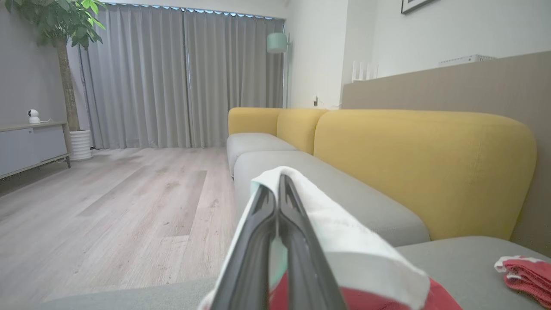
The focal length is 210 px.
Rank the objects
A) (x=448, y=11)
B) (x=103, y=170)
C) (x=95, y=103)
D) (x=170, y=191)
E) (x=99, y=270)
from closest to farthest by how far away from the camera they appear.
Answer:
1. (x=99, y=270)
2. (x=448, y=11)
3. (x=170, y=191)
4. (x=103, y=170)
5. (x=95, y=103)

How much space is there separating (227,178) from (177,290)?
169.9cm

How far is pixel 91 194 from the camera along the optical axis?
1.558 metres

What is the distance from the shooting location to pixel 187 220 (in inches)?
49.49

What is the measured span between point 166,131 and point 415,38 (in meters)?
3.362

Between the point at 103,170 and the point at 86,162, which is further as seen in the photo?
the point at 86,162

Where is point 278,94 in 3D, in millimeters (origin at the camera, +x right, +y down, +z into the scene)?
(49, -1217, 3632)

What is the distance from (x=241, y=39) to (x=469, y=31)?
301.8 cm

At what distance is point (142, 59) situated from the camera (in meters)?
3.041

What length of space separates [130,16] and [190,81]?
116.4cm

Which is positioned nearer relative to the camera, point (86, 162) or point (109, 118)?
point (86, 162)

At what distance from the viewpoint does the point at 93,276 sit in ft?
2.669

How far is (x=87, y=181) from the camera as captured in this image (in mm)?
1814

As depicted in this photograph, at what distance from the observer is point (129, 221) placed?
1.222 metres

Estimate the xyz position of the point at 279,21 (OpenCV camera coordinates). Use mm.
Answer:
(60, -2314, 3355)

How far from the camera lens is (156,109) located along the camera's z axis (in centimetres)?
324.3

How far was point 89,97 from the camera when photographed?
9.818 feet
